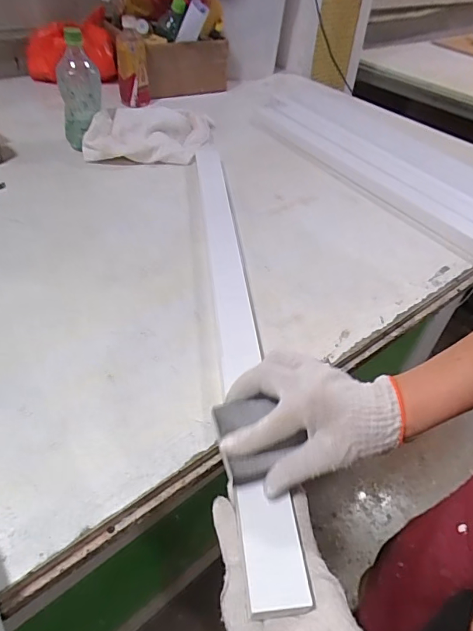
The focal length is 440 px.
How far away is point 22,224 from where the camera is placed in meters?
0.72

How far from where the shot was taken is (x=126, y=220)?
2.418ft

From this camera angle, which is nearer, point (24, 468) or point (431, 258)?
point (24, 468)

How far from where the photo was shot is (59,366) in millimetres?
503

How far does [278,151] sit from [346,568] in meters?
1.06

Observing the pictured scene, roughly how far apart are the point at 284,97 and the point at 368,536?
124.0 centimetres

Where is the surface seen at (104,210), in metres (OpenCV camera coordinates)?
(-0.225, -0.179, 0.750)

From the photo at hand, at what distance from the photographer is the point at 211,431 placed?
0.45 metres

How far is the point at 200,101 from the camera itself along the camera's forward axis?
3.918ft

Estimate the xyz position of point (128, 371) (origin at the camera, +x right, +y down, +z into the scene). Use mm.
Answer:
(-124, 64, 503)

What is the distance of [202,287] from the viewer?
612 millimetres

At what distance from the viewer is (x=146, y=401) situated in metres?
0.47

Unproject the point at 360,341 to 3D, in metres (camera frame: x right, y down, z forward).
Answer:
(0.157, 0.033, 0.556)

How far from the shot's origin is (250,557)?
345 millimetres

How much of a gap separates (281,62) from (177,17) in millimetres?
391

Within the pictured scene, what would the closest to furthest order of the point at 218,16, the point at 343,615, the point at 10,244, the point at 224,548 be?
the point at 343,615, the point at 224,548, the point at 10,244, the point at 218,16

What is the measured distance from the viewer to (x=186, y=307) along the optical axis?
0.58 metres

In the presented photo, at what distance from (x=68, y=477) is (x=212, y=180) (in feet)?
2.12

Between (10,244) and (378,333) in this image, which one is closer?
(378,333)

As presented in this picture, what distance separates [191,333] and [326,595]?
0.31 m

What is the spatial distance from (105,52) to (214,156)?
2.290ft

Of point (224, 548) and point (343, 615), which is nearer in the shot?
point (343, 615)

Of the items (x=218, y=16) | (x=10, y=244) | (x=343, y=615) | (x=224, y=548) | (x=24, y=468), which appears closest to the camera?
(x=343, y=615)
